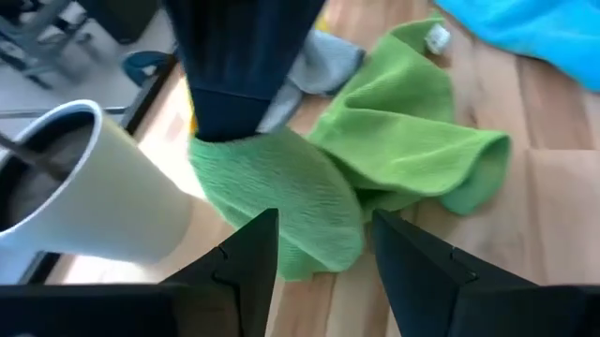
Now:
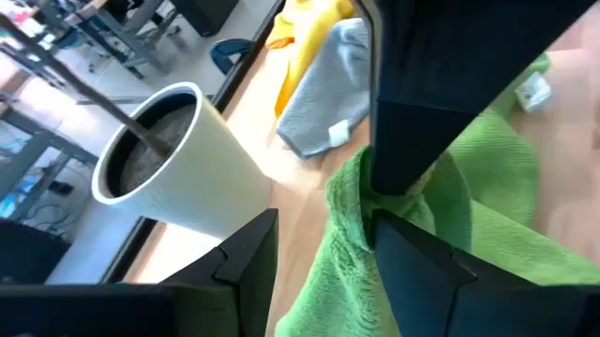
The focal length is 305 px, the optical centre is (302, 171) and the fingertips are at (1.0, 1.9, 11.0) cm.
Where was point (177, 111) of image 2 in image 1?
[77, 131]
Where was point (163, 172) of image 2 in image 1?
[57, 199]
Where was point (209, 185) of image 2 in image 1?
[116, 209]
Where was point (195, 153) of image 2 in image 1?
[95, 176]
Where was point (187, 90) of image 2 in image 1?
[85, 108]
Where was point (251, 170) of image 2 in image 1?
[166, 189]
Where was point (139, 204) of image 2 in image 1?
[30, 237]
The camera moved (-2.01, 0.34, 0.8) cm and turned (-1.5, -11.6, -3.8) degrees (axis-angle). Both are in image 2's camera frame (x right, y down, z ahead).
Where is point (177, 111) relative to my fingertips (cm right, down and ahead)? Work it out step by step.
Match in image 1: (77, 131)
Lens distortion: small, but the parallax is too slight for a reliable depth
Depth by eye: about 31.8 cm
Right of the camera = (x - centre x) * depth / focal length = (177 - 302) * 31.8 / 305 = -13.0 cm
Down from the camera = (y - centre y) * depth / focal length = (111 - 171) * 31.8 / 305 = -6.3 cm
From the fingertips = (right, down, depth) - fingertips = (-13.0, -6.3, 31.8) - (1.0, 1.9, 11.0) = (-14.0, -8.2, 20.8) cm
Between the fingers? no
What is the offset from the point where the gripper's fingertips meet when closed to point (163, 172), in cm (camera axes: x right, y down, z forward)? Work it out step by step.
Match in image 1: (57, 199)
Lens distortion: small, but the parallax is too slight for a reliable depth
Depth by eye: about 23.2 cm
Right of the camera = (x - centre x) * depth / focal length = (163 - 302) * 23.2 / 305 = -10.6 cm
Down from the camera = (y - centre y) * depth / focal length = (172 - 171) * 23.2 / 305 = 0.1 cm
From the fingertips = (right, down, depth) - fingertips = (-10.6, 0.1, 23.2) - (1.0, 1.9, 11.0) = (-11.6, -1.8, 12.2) cm
Between the fingers? no
